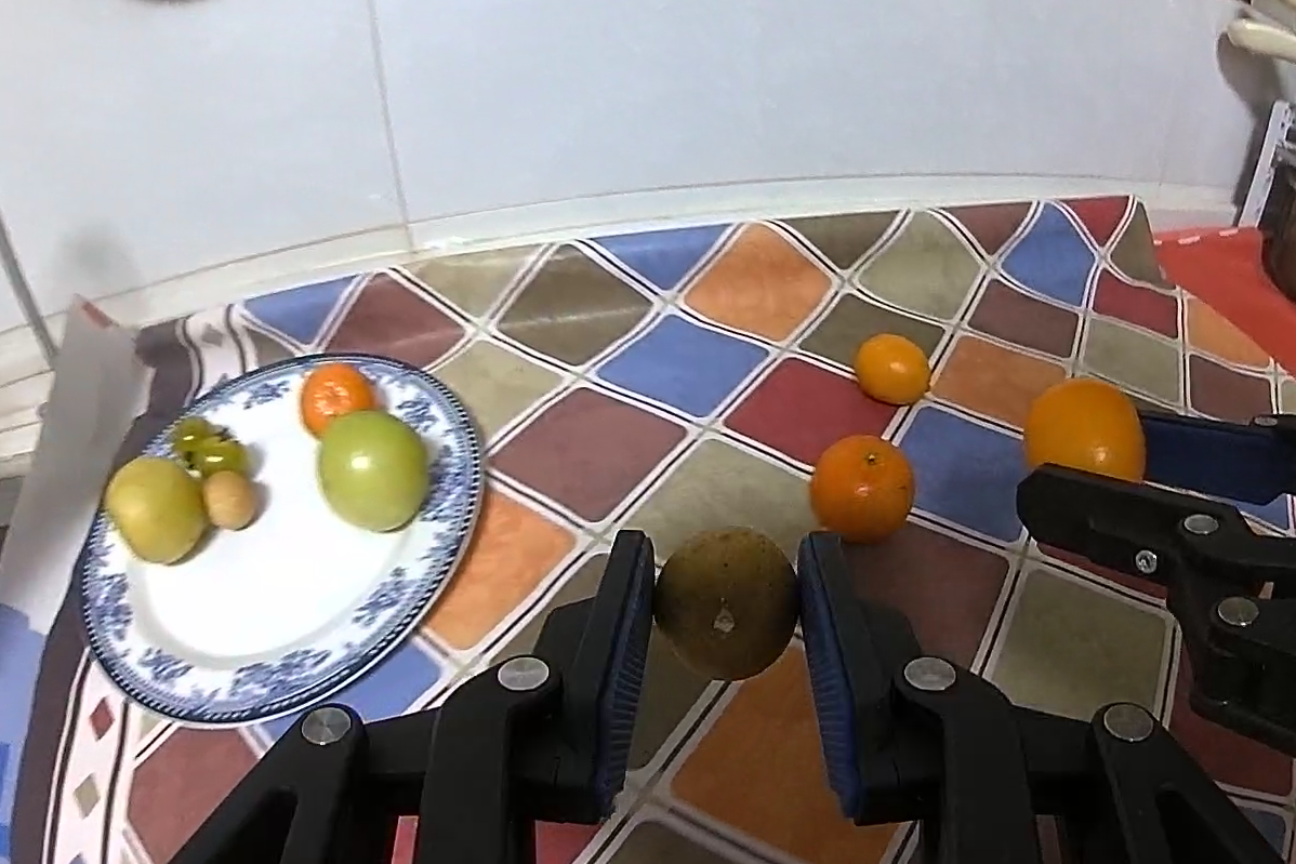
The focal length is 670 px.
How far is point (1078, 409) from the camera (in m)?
0.143
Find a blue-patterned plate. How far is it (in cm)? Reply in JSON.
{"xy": [273, 615], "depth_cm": 20.6}
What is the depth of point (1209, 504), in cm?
10.3
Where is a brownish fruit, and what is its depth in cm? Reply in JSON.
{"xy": [729, 585], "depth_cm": 10.9}
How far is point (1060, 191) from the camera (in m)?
0.442
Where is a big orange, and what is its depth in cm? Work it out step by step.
Position in the image: (861, 483)
Edge pixels: (816, 465), (908, 511)
Size in the image = √((908 - 816)² + (511 - 465)²) = 103 px
Real size ≈ 3.9 cm
Depth = focal length · real size / size in the image = 670 · 3.9 / 103 = 25.4 cm
